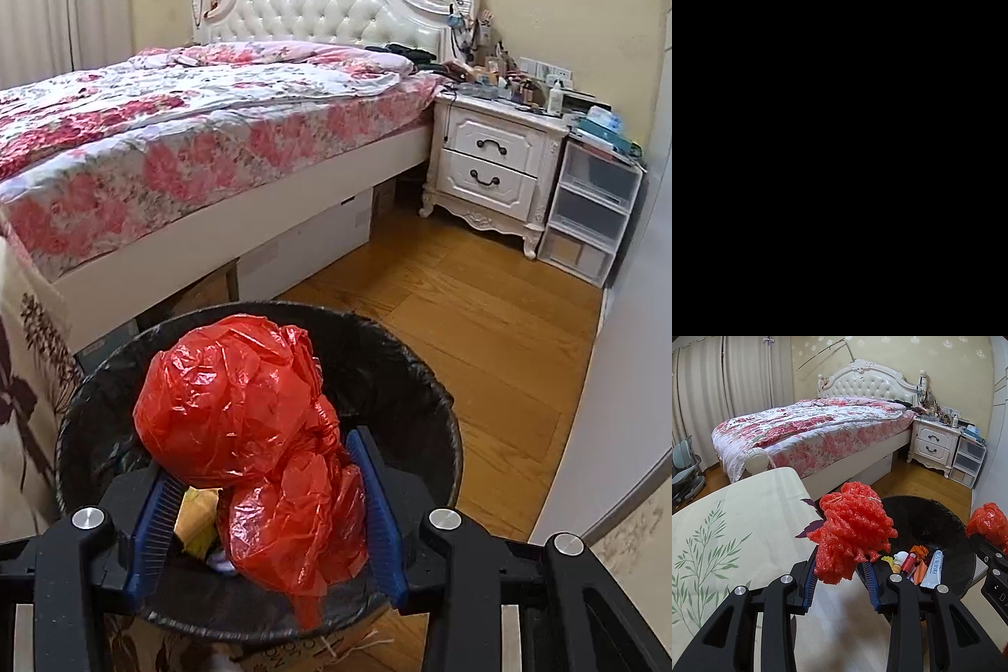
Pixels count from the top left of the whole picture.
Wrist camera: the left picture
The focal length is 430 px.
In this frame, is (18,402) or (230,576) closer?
(18,402)

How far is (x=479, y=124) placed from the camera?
56.78 inches

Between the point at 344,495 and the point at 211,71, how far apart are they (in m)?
1.492

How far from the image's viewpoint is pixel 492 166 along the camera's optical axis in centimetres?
150.6

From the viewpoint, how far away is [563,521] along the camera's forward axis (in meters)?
0.601

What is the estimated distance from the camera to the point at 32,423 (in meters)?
0.251

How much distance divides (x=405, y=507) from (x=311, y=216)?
48.96 inches

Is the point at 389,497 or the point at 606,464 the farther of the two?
the point at 606,464

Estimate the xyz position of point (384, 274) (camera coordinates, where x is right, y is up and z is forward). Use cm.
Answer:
(16.7, 20.8, 145.3)

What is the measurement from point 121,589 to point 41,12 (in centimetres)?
330.3

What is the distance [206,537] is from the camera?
282 millimetres

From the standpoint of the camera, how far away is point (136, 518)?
0.234 feet

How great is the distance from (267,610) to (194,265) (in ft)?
2.724

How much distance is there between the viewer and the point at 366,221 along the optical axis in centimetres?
154.2

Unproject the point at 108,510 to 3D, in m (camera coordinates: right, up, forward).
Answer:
(-0.045, -0.036, 0.073)

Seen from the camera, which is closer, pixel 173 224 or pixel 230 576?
pixel 230 576

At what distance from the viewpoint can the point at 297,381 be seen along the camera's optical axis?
98 mm
